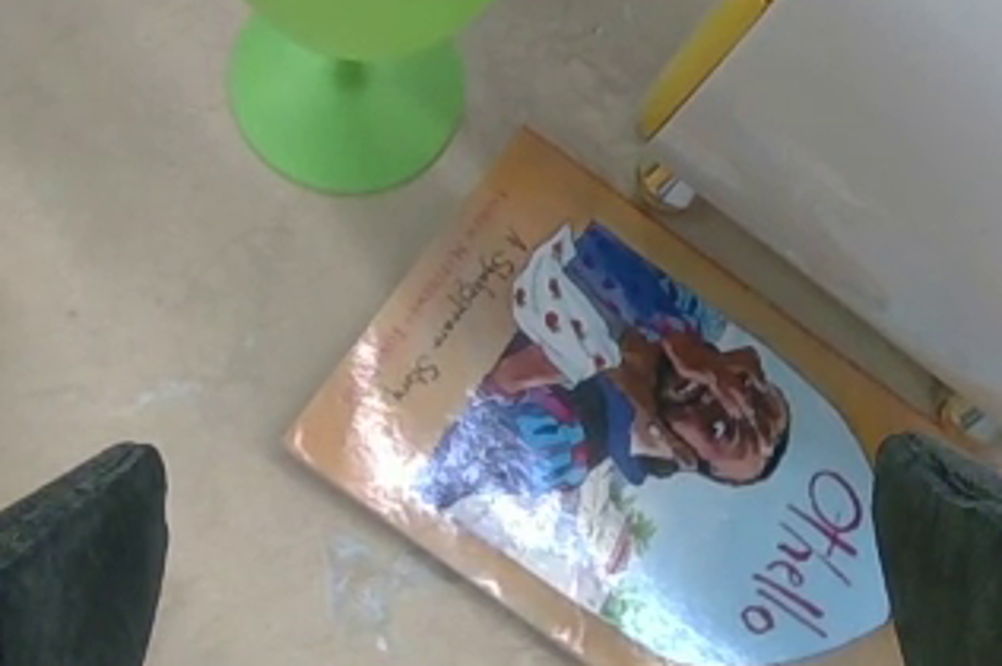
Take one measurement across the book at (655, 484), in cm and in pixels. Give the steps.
True size ≈ 12.8 cm
Endpoints: (547, 635), (779, 314)
Apparent size = √((779 - 547)² + (635 - 314)²) = 396 px
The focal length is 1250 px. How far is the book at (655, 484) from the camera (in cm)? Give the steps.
Depth = focal length · true size / apparent size = 1250 · 12.8 / 396 = 40.4 cm
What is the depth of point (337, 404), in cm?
37.4
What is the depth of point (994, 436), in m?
0.411
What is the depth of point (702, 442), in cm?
39.4
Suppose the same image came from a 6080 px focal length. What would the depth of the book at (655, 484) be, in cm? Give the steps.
Depth = focal length · true size / apparent size = 6080 · 12.8 / 396 = 196.5 cm
